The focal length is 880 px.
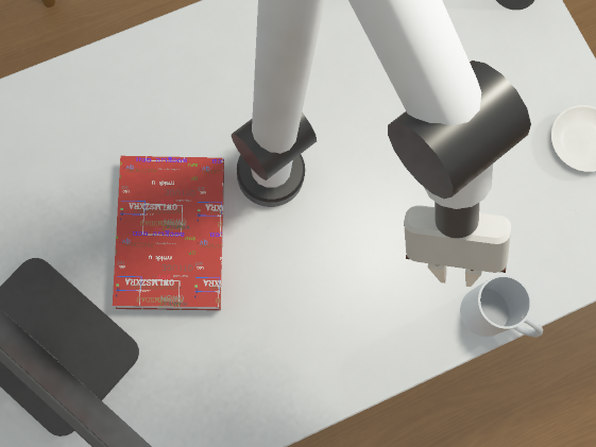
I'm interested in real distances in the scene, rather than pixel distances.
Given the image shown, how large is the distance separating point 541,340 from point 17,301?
116.0 centimetres

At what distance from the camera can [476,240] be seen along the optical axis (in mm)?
814

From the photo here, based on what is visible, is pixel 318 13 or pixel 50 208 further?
pixel 50 208

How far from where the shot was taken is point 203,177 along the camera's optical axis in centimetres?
128.4

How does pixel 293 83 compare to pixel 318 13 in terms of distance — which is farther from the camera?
pixel 293 83

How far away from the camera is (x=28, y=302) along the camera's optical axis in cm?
125.4

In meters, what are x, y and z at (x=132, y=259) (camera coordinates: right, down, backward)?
(-0.236, 0.051, -1.251)

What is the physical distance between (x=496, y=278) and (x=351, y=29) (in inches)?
18.19

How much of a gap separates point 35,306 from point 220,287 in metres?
0.266

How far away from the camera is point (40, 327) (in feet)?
4.091

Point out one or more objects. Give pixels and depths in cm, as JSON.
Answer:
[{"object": "bowl", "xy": [585, 138], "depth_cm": 136.6}, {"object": "monitor", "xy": [65, 339], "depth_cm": 124.5}, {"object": "mug", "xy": [498, 307], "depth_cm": 129.8}, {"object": "book", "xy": [169, 234], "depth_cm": 126.2}]

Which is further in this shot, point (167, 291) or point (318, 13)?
point (167, 291)

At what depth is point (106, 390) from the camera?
123.3cm

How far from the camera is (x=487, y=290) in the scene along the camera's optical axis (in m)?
1.303

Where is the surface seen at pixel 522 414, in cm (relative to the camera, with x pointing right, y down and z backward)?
(47.8, 40.8, -189.1)

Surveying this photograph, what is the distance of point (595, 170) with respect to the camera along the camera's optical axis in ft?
4.390

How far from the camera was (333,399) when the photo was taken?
1257mm

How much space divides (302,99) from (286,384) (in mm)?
468
